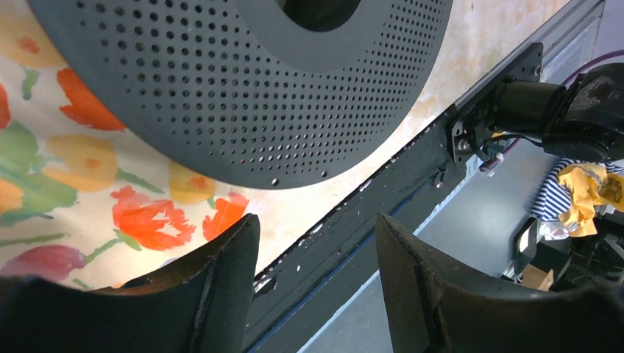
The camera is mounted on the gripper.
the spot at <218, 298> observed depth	3.3 inches.
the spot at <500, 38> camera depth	14.1 inches.
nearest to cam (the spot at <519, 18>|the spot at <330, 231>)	The spot at <330, 231>.
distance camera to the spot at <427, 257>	3.5 inches.
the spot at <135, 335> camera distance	2.0 inches.
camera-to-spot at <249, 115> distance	6.7 inches.
